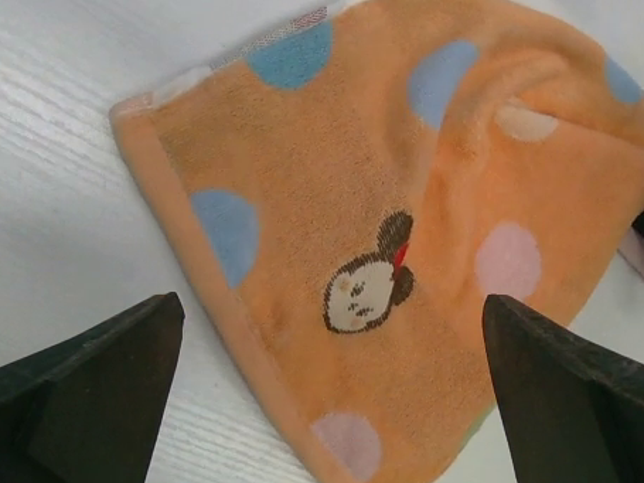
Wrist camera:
Give the depth of point column 16, row 436 relative to the camera. Reply in plain English.
I'd estimate 8.0cm.
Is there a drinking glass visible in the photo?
No, there is no drinking glass visible in the photo.
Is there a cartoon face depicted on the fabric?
Yes, there is.
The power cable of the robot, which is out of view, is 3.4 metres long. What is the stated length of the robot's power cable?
The robot's power cable is stated to be 3.4 metres long.
Taking point column 129, row 432 as the reference, how far behind it is point column 354, row 282 in depth? Reply in plain English.
13.7cm farther.
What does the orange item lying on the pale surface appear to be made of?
Soft, plush fabric
how far away is the cloth at column 520, row 182 from the camera in this shot
Reply in plain English.
I'd say 29.0cm.
Distance of point column 207, row 26 from the lens? Reply in plain English.
About 22.5cm from the camera.
